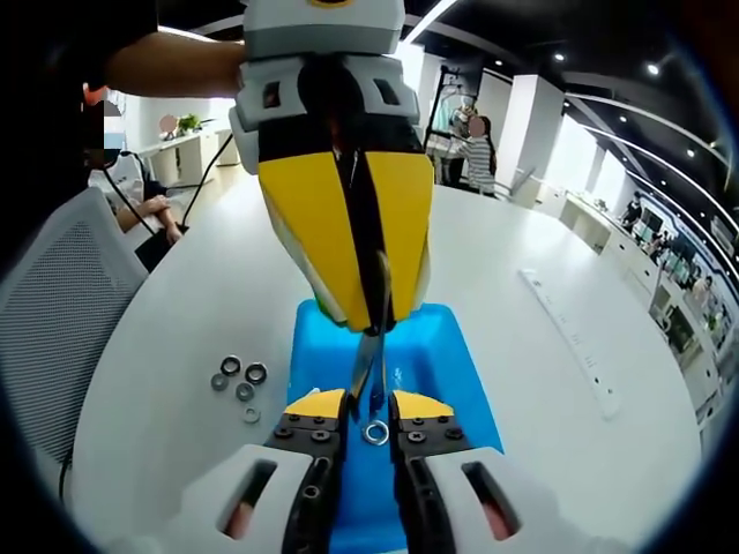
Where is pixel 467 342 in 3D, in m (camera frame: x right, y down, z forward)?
(0.101, 0.063, 0.237)

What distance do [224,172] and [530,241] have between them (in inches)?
154.85

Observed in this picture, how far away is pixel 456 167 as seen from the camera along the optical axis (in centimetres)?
213.0

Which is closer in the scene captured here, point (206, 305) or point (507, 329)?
point (206, 305)

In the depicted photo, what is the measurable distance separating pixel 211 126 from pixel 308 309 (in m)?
4.32

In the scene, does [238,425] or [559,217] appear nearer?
[238,425]

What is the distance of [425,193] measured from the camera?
64 mm

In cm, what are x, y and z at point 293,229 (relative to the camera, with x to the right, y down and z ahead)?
(-1.8, -1.2, 5.4)

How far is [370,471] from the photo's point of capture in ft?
0.42

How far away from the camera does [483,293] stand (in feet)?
1.01

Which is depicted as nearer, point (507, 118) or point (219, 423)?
point (219, 423)

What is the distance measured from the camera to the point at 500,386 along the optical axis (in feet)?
0.65

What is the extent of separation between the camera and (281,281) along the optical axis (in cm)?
26.7

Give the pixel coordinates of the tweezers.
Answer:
(373,342)

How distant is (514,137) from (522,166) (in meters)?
0.52

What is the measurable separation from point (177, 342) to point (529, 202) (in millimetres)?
4239

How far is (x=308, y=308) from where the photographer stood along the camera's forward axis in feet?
0.56

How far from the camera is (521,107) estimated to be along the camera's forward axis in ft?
8.76

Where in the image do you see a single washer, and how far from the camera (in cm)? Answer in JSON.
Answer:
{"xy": [375, 434], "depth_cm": 15.1}
